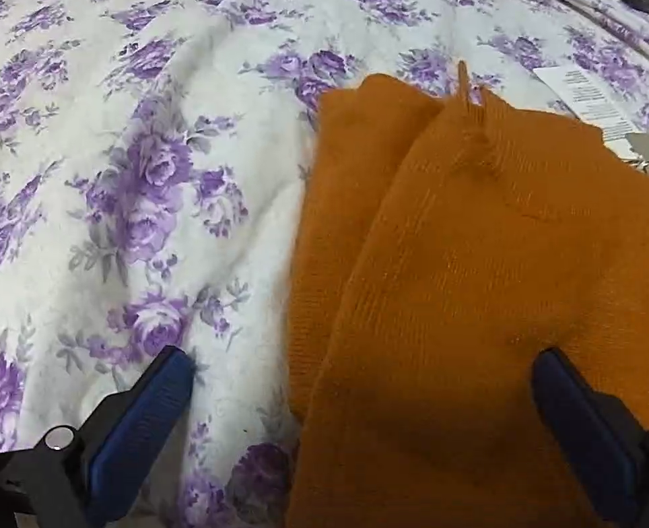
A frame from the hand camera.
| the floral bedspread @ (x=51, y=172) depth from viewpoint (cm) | 13.0 |
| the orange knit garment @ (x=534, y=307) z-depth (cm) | 10.9 |
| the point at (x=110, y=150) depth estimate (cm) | 12.6 |
